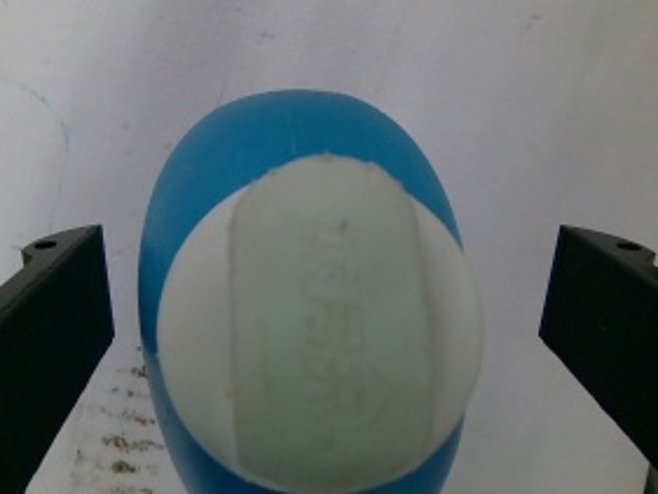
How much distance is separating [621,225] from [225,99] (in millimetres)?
199

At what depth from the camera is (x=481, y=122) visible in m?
0.249

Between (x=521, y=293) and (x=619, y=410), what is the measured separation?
0.546 ft

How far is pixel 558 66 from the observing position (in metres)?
0.253

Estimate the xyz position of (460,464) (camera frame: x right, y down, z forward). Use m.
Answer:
(0.061, 0.102, 0.247)

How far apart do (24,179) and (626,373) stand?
9.50 inches

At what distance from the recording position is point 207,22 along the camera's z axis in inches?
9.24

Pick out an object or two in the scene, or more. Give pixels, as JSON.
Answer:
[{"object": "white cap", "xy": [319, 333]}]

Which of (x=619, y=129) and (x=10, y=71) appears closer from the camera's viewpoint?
(x=10, y=71)

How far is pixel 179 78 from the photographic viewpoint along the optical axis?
0.765 ft

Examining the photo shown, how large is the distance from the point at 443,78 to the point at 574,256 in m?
0.167

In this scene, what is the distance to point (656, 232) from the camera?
25.8 cm

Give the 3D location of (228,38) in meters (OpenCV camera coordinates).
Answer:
(-0.048, -0.099, 0.236)

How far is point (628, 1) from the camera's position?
0.258m

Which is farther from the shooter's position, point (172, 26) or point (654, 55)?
point (654, 55)

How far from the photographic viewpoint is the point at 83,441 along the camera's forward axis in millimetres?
227

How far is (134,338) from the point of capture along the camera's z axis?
0.755ft

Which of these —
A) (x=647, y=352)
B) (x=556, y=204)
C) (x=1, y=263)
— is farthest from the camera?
(x=556, y=204)
